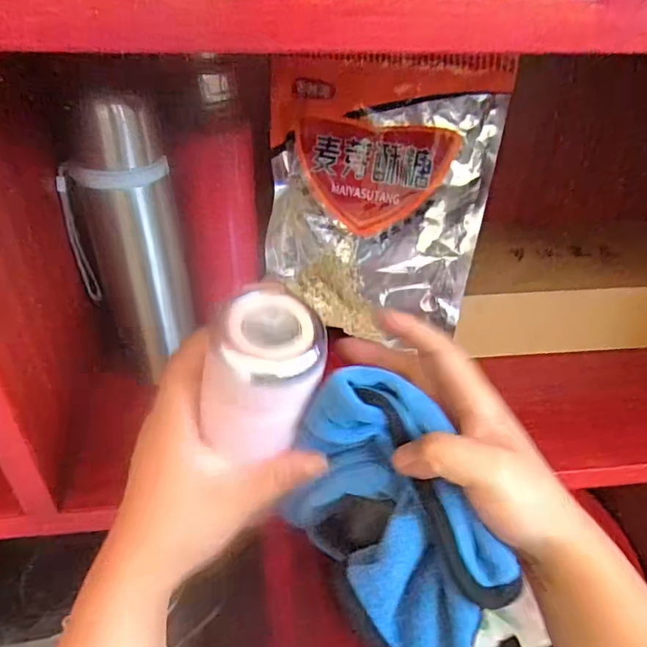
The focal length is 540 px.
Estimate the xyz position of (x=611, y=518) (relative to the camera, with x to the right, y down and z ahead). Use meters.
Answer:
(0.374, 0.254, 0.694)

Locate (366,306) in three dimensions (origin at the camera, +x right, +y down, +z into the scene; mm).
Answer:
(40, -15, 501)

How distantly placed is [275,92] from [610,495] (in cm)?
63.3

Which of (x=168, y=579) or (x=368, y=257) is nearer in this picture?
(x=168, y=579)

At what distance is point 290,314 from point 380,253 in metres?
0.231

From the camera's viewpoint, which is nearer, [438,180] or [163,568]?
[163,568]

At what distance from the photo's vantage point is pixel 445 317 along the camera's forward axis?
1.505 ft

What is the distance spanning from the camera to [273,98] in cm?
47.0

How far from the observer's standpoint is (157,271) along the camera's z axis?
427 mm

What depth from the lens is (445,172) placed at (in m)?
0.441

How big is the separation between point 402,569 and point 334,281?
301mm

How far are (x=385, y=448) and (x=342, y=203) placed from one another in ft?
0.849

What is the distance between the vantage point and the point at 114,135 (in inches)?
14.26

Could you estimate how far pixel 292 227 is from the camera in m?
0.513

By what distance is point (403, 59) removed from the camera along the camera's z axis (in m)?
0.434

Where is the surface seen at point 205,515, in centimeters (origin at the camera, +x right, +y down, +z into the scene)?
(-6.3, 10.2, 28.4)

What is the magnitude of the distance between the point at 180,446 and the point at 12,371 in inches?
4.51

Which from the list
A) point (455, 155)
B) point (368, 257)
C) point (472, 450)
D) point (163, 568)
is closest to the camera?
point (472, 450)

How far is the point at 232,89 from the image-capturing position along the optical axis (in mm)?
436

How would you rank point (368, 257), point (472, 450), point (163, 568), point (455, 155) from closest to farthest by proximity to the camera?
point (472, 450), point (163, 568), point (455, 155), point (368, 257)

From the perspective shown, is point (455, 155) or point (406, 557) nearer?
point (406, 557)

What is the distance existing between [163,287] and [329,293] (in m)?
0.156

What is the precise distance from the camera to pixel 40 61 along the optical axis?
1.126ft
